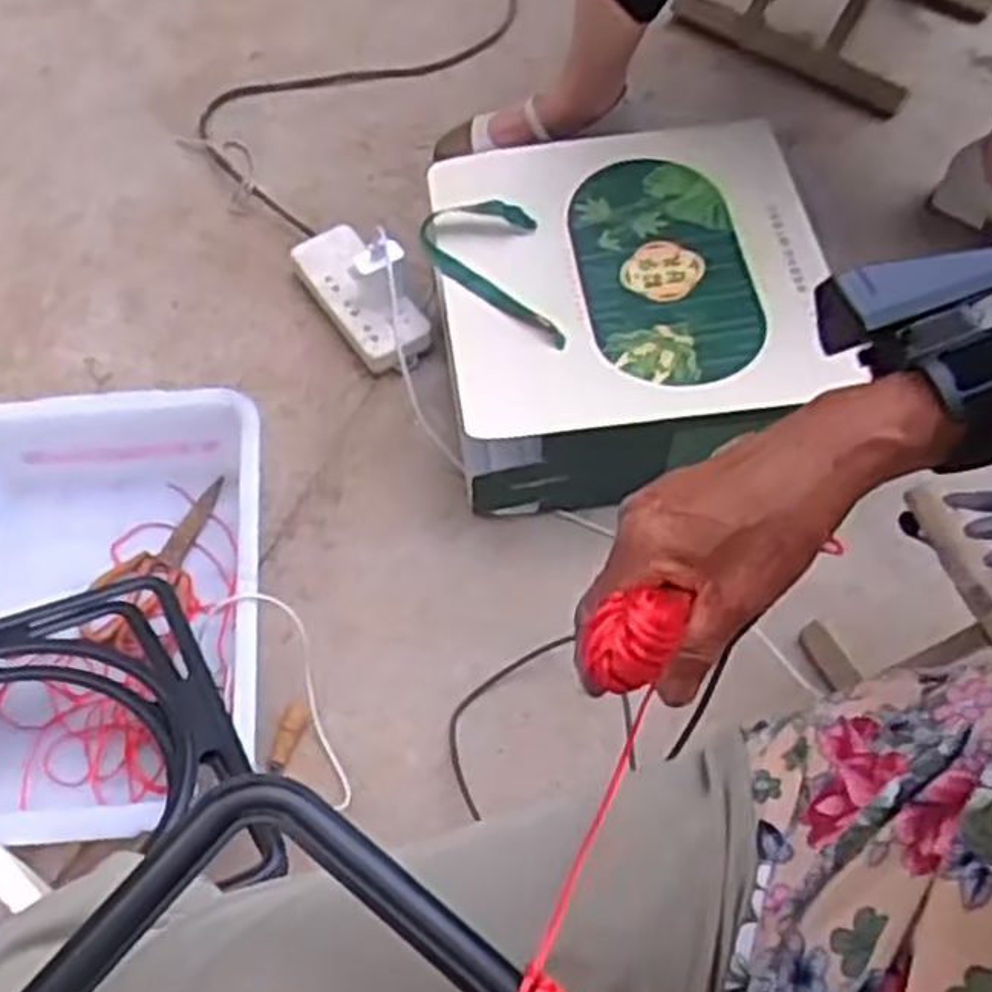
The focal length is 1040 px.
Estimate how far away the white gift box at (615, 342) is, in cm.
101.1
